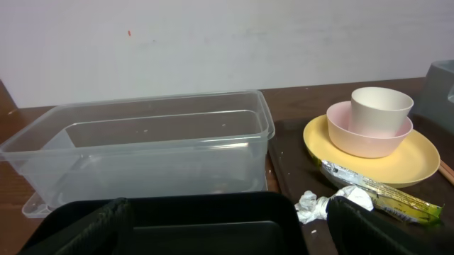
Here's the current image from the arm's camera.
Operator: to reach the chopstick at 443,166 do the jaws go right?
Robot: yes
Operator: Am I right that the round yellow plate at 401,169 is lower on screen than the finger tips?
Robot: no
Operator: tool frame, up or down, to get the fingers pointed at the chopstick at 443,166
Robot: down
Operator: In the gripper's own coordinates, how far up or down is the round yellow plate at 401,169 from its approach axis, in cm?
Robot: down by 12.1cm
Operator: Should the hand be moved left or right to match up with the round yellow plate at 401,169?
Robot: right
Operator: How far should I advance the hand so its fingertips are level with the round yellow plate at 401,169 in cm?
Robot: approximately 19.2cm
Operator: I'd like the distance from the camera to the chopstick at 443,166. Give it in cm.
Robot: approximately 32.2cm
